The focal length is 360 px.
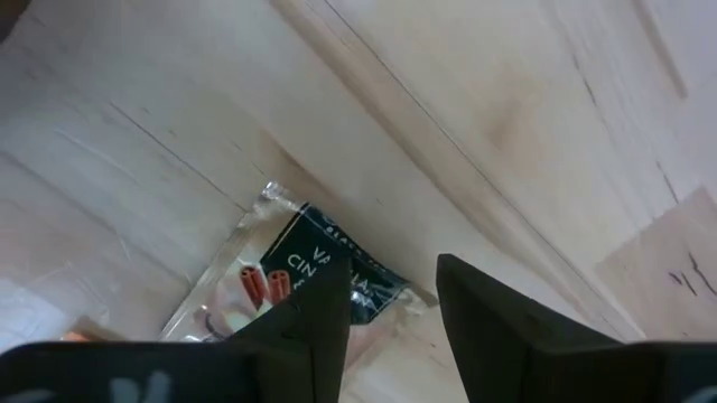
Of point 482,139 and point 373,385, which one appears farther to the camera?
point 373,385

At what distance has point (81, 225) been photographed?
109mm

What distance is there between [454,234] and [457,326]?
1.54 inches

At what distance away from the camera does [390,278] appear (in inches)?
4.86

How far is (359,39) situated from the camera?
99 millimetres

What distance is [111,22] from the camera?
92 millimetres

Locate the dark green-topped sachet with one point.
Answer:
(294, 279)

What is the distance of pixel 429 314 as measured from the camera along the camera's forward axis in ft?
0.434

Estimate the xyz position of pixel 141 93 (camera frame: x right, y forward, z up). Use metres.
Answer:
(-0.059, 0.098, 0.030)

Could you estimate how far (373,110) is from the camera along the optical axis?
0.105 meters

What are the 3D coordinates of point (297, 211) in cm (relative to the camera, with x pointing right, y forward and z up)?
(-1.9, 11.4, -0.2)

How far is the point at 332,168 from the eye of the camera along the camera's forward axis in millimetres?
110

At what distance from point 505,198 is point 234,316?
100mm

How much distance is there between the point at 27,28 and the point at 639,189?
0.185 meters

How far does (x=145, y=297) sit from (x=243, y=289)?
0.032 m

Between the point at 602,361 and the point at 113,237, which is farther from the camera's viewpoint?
the point at 113,237

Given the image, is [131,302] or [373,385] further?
[373,385]

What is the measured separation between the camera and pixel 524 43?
0.103 m
